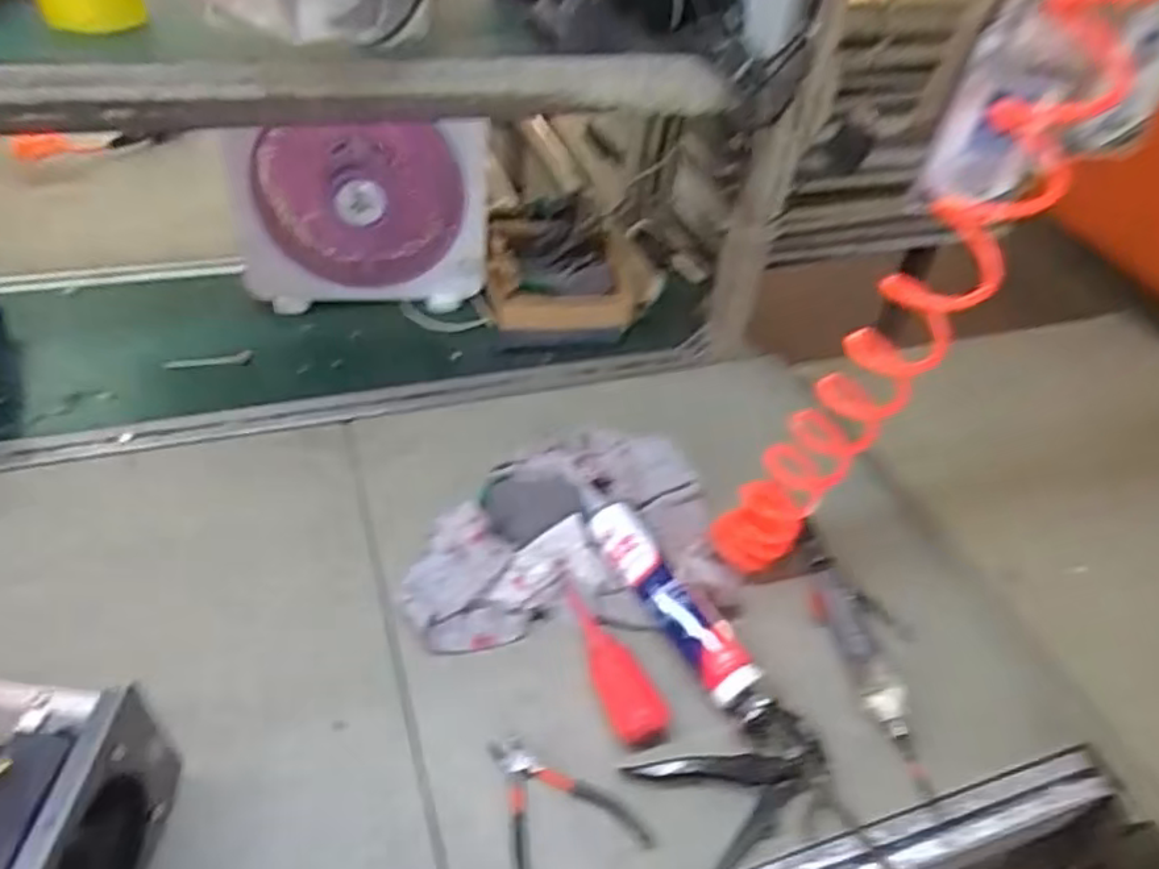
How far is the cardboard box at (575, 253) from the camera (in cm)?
117.7
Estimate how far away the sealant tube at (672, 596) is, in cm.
78.7
